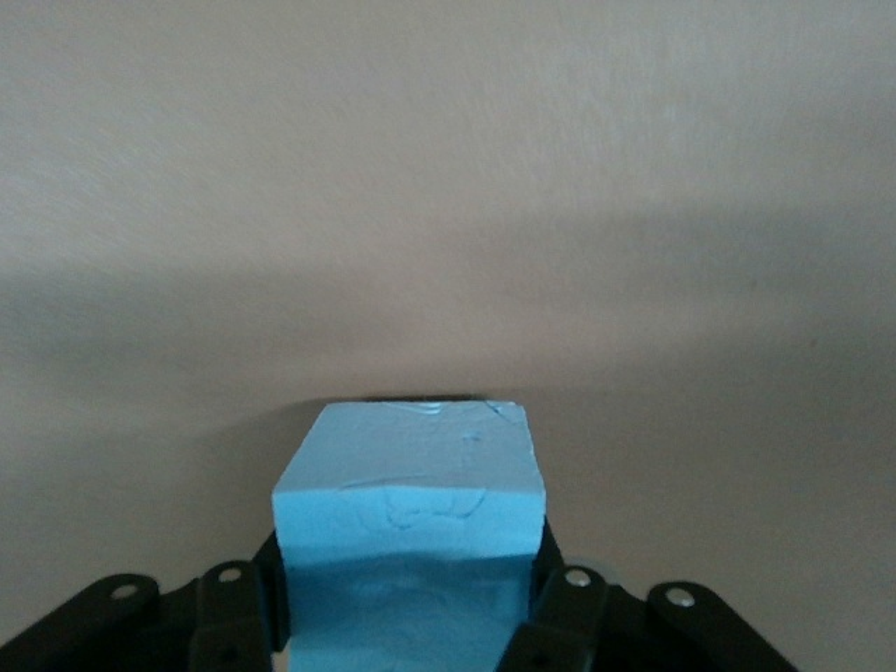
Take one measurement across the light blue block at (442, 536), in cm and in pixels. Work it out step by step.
Physical size ~ 5.7 cm
Edges: (277, 536), (541, 536)
Size in pixels = 541 - 277 = 264 px
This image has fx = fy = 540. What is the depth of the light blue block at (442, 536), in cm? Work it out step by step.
Depth = focal length * physical size / size in pixels = 540 * 5.7 / 264 = 11.7 cm
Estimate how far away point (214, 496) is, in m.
0.174
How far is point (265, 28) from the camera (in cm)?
14.9
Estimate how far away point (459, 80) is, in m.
0.158
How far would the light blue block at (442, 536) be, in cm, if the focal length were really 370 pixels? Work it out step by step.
Depth = focal length * physical size / size in pixels = 370 * 5.7 / 264 = 8.0 cm
